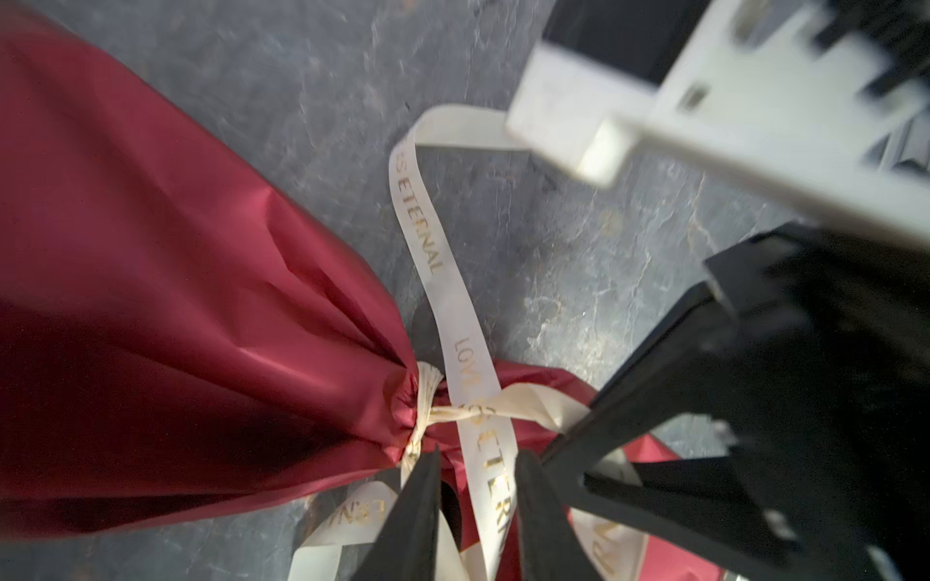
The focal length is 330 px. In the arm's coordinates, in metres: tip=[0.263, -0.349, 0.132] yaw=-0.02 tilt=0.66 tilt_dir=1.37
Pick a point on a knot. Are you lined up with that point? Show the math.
Knot: pixel (425, 402)
Going straight down, the gripper lands at: (449, 425)
Gap right in the picture ≈ -0.011 m
Gap up in the picture ≈ 0.009 m
Picture right, in the arm's axes = (cos(yaw), sin(yaw)) = (cos(-0.02), sin(-0.02)) = (1.000, -0.020)
Picture up, in the arm's axes = (-sin(yaw), cos(yaw)) = (0.020, 1.000)
Move = gap right × picture right + gap up × picture up = -0.011 × (1.000, -0.020) + 0.009 × (0.020, 1.000) = (-0.011, 0.009) m
New position = tip + move = (0.263, -0.349) + (-0.011, 0.009) = (0.252, -0.340) m
Length of the move = √((-0.011)² + 0.009²) = 0.014 m
Lined up (within 0.02 m)? 0.014 < 0.02, so yes
